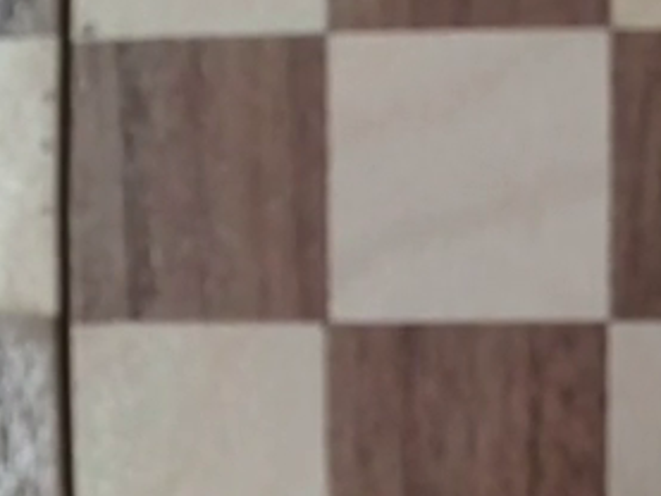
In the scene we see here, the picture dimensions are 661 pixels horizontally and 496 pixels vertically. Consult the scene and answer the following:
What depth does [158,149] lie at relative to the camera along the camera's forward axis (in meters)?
0.131

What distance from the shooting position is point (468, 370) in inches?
4.99

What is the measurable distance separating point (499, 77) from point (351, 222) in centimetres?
2.2

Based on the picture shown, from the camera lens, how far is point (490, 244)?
126 millimetres

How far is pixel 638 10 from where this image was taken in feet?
0.406

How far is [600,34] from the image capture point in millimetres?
124

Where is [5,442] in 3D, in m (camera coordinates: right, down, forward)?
(-0.037, 0.022, 0.134)

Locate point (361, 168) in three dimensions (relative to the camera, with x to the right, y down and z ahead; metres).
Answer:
(0.003, -0.008, 0.128)

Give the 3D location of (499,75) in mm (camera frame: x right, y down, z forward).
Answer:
(18, -18, 126)

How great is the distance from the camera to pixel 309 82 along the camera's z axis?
5.07 inches

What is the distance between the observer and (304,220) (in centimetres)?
12.9

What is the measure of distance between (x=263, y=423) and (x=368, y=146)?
3.2 cm

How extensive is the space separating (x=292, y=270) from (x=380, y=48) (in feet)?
0.083

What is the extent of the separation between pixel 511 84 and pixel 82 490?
0.064 m

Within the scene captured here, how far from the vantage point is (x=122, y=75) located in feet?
0.433

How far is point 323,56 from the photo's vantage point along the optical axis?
0.129 metres
